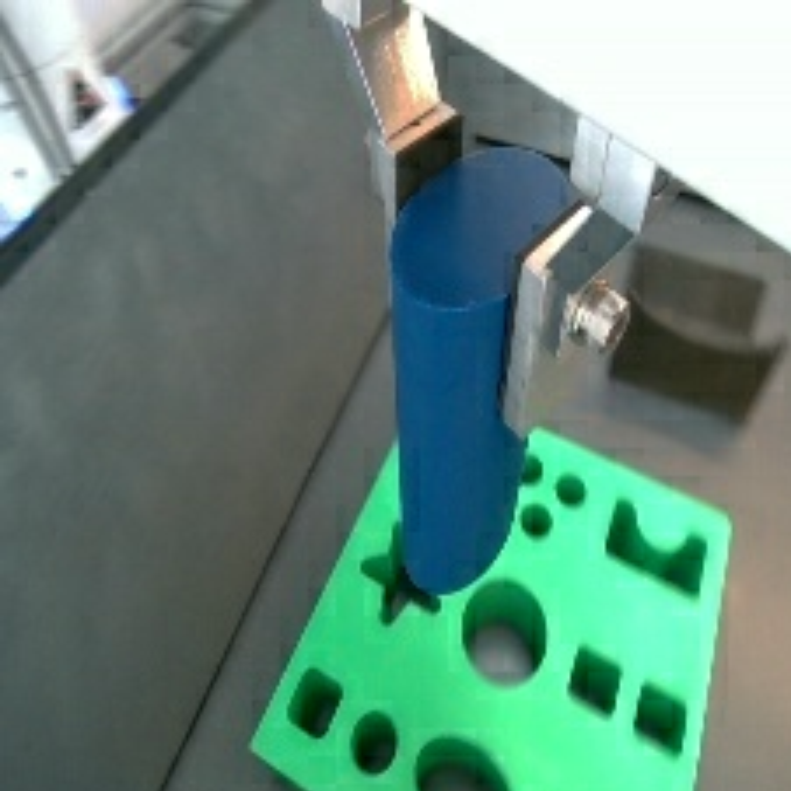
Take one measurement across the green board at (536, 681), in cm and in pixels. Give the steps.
True span ≈ 22.7 cm
Opposite edges: (330, 583), (697, 757)
Span in the image = sqrt((697 - 330)^2 + (757 - 583)^2) = 406 px
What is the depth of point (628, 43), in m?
0.072
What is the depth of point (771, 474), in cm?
44.2
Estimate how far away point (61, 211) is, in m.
0.347
